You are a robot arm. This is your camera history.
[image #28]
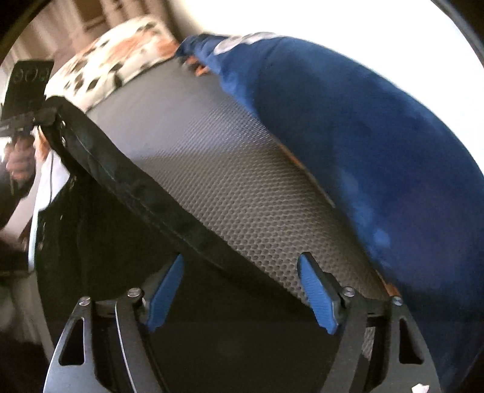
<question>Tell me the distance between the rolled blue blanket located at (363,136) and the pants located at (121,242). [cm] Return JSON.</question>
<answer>{"estimate_cm": 25.4}</answer>
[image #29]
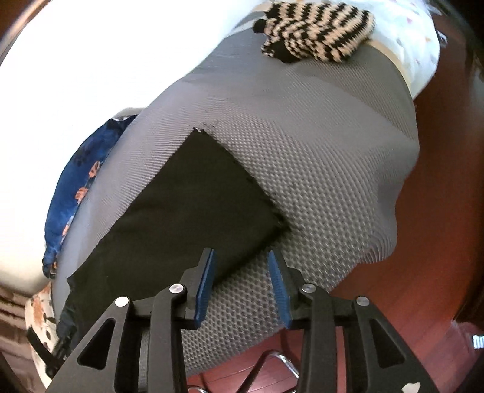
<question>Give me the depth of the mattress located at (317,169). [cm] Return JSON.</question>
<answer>{"estimate_cm": 16.3}</answer>
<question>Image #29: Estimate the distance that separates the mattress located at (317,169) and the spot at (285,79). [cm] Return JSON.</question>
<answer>{"estimate_cm": 23.7}</answer>
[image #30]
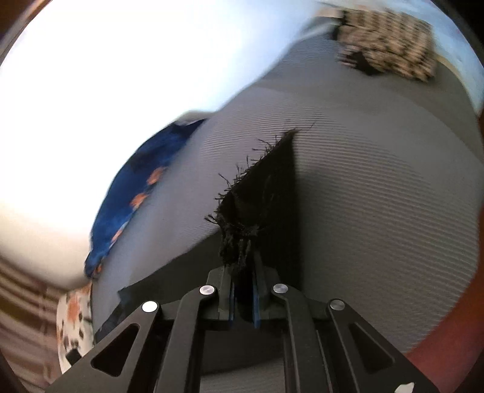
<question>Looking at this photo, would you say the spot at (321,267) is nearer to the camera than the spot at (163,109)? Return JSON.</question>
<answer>{"estimate": true}</answer>
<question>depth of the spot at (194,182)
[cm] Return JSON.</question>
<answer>{"estimate_cm": 37.6}</answer>
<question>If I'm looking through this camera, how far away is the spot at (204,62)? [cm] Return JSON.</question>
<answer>{"estimate_cm": 41.5}</answer>
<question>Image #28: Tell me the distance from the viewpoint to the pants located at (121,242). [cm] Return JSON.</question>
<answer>{"estimate_cm": 18.8}</answer>
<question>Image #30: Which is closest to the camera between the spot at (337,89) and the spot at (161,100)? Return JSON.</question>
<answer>{"estimate": "spot at (337,89)"}</answer>
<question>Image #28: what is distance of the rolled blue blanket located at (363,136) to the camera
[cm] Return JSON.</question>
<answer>{"estimate_cm": 8.5}</answer>
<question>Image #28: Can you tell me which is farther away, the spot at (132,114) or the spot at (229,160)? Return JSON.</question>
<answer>{"estimate": "spot at (132,114)"}</answer>
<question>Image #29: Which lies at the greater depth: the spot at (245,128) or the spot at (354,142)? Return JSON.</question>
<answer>{"estimate": "spot at (245,128)"}</answer>
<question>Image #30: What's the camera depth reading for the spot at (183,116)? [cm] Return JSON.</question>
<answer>{"estimate_cm": 50.0}</answer>
